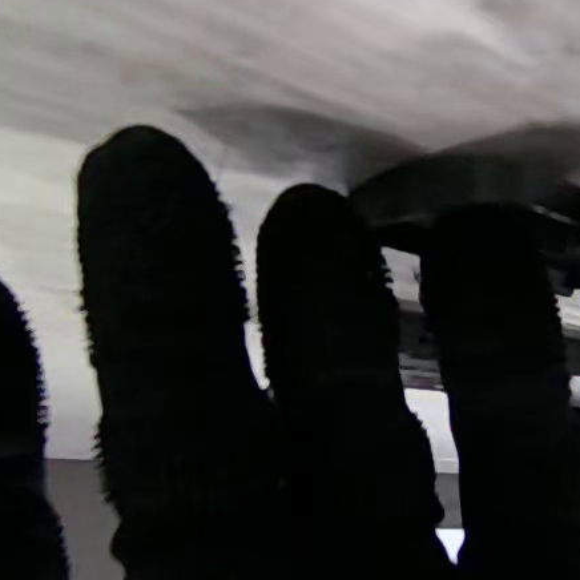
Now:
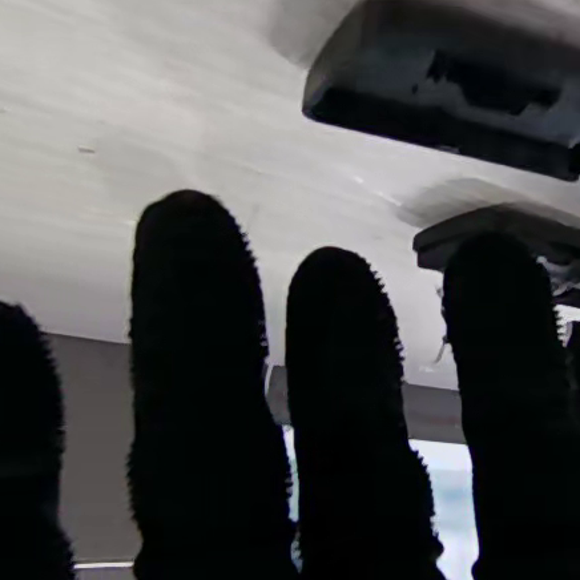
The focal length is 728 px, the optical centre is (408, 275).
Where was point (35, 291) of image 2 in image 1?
out of view
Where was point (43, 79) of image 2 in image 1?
out of view
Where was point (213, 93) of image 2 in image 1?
out of view
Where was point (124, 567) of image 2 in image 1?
out of view
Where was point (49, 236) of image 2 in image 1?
out of view
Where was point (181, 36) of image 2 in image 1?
out of view
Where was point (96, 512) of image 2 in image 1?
out of view
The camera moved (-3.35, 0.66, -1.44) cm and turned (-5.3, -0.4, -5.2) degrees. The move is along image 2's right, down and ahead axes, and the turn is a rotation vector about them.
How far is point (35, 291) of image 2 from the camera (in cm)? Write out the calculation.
Match in image 1: out of view, so can't triangulate
Depth by eye ≈ 33.3 cm
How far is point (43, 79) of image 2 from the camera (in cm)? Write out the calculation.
Match in image 1: out of view, so can't triangulate
Depth by eye ≈ 12.9 cm
